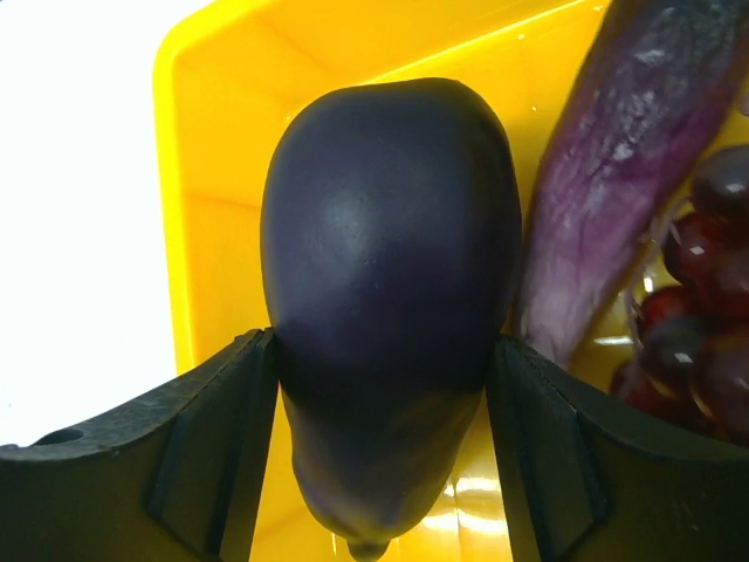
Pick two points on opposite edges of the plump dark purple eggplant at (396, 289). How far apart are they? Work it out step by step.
Physical size ≈ 12.2 cm
Opposite edges: (372, 86), (424, 514)
Size in pixels = √((424 - 372)² + (514 - 86)²) = 431 px
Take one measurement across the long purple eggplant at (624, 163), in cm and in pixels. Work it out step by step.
Physical size ≈ 3.6 cm
Opposite edges: (555, 131), (676, 187)
Size in pixels = √((676 - 555)² + (187 - 131)²) = 133 px
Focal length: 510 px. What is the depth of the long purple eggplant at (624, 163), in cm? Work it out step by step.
Depth = focal length · physical size / size in pixels = 510 · 3.6 / 133 = 13.8 cm
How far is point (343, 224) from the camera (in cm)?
11.2
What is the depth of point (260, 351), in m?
0.125
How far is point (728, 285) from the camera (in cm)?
10.6
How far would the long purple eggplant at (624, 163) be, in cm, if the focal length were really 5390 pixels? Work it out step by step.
Depth = focal length · physical size / size in pixels = 5390 · 3.6 / 133 = 145.9 cm
